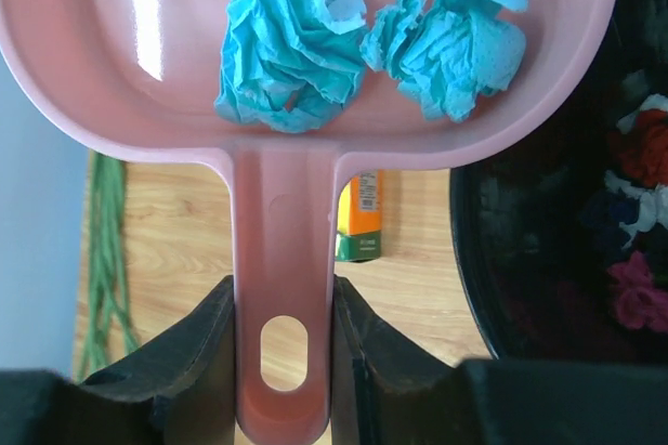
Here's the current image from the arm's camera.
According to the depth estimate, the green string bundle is 77.8 cm from the camera.
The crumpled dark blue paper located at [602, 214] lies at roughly 28.2 cm from the camera.
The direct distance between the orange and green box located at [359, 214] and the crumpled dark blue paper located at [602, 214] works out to 20.9 cm.
